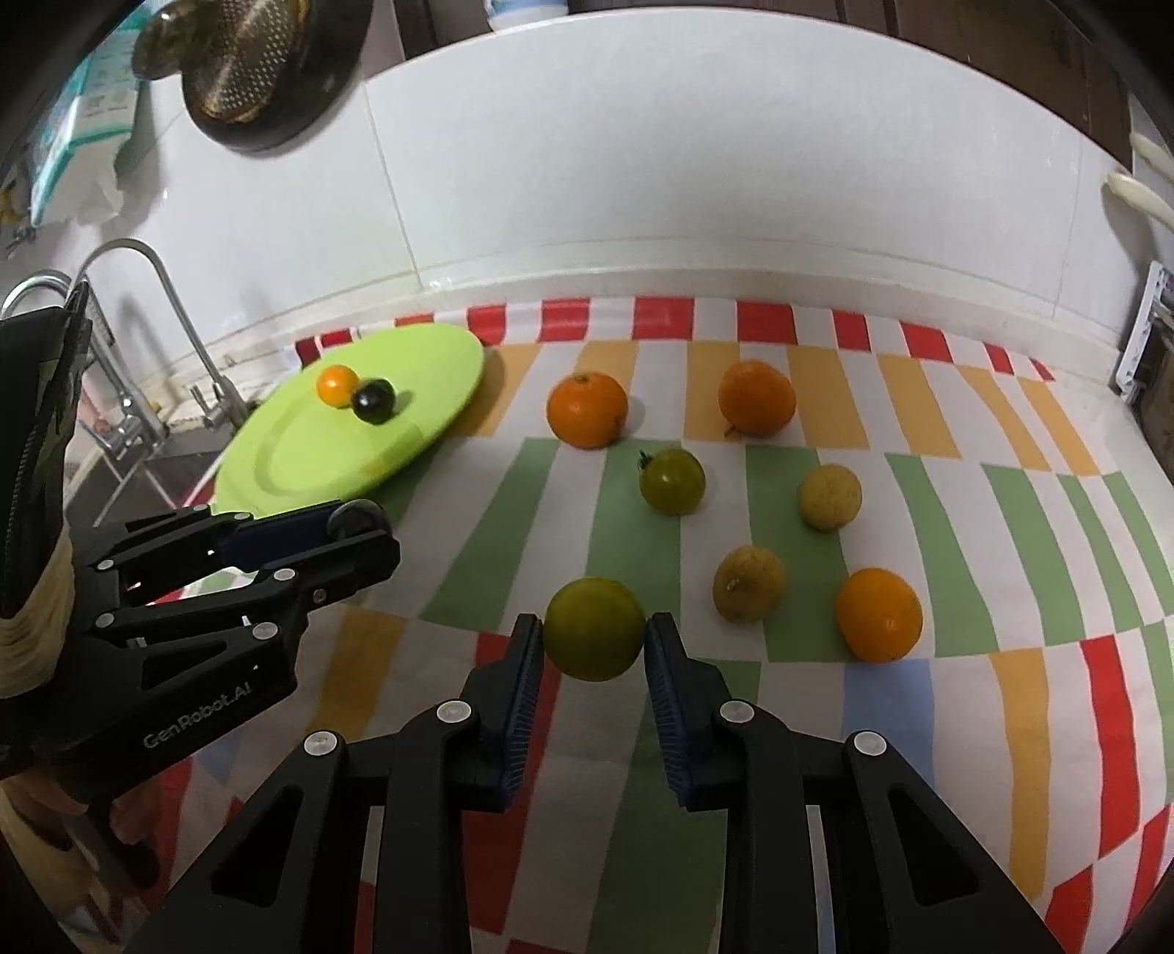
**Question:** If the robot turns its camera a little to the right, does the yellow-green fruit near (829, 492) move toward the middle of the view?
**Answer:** yes

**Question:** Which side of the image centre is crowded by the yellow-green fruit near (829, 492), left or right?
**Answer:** right

